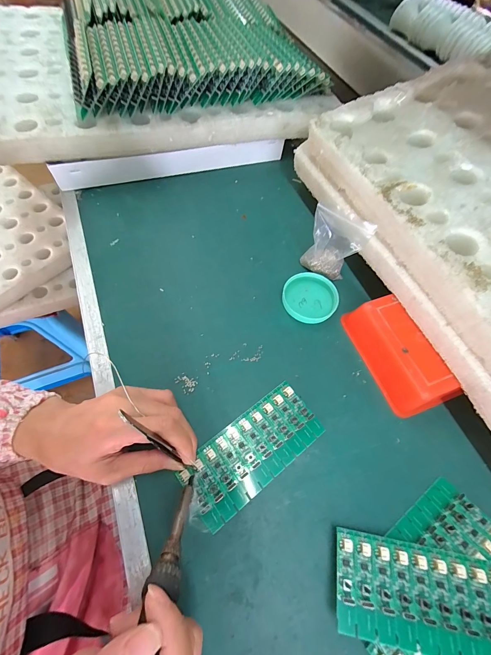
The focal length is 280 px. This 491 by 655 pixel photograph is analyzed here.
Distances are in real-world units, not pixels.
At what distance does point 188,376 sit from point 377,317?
0.21 metres

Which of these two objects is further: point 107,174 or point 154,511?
point 107,174

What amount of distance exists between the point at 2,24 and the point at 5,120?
0.24 m

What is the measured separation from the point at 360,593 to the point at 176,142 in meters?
0.54

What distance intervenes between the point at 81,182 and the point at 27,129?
7.4 cm

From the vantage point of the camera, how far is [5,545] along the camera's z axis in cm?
22.7

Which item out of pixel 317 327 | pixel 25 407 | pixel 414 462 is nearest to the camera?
pixel 25 407

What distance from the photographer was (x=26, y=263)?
0.55 metres

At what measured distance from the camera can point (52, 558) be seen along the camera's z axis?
293mm

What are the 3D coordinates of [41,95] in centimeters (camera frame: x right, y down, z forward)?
(-27.7, -31.6, 37.8)

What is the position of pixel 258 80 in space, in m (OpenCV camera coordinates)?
(0.018, -0.355, 0.401)

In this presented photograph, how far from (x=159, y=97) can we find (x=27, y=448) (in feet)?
1.45

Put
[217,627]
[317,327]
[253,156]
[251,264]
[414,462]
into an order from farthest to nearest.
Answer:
[253,156] > [251,264] > [317,327] > [414,462] > [217,627]

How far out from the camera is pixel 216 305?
33.7 cm

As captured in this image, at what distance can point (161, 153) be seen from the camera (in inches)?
15.76

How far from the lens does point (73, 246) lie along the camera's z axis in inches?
14.21

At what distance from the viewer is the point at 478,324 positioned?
0.772 feet

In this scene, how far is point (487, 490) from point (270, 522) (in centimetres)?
20.9

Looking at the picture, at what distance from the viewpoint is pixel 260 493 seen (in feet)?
0.82

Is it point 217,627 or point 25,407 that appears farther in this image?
point 25,407

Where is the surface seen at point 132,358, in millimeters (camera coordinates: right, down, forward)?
(-123, 34, 300)

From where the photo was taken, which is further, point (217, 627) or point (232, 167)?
point (232, 167)

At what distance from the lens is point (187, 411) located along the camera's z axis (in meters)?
0.28
